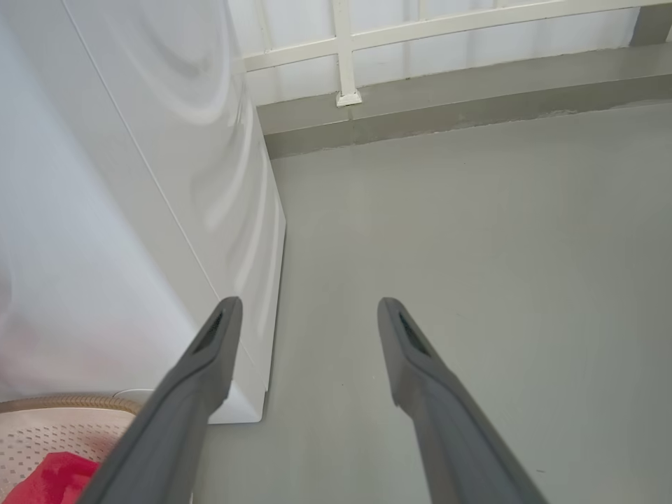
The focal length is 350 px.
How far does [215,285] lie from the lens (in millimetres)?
324

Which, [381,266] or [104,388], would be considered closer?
[104,388]

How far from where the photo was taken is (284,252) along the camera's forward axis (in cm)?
67.6

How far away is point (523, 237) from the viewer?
2.022 ft

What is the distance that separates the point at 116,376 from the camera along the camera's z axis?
0.321 meters

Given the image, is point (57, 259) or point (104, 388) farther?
point (104, 388)

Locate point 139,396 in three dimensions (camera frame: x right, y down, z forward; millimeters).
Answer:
(-211, 157, 348)

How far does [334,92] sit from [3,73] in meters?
1.006

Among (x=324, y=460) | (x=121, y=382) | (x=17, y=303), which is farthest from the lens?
(x=324, y=460)

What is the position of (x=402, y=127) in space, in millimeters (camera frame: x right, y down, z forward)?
(177, -336, 941)

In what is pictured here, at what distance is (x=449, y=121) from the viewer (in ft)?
3.066

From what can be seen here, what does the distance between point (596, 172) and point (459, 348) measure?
1.659 ft

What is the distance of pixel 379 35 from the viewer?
892 mm

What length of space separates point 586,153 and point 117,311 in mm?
908

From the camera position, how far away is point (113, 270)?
0.221m

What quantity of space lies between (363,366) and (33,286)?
38.7 cm

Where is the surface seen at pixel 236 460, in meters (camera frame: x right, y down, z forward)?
(-0.120, 0.255, 0.406)

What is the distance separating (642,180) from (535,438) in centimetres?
56.5

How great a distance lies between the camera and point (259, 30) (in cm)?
89.9

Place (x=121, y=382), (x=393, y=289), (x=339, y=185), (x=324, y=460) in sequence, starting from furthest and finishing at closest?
(x=339, y=185) → (x=393, y=289) → (x=324, y=460) → (x=121, y=382)

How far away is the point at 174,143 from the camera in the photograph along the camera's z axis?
267mm

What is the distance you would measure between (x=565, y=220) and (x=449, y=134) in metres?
0.399

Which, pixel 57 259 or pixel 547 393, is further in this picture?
pixel 547 393
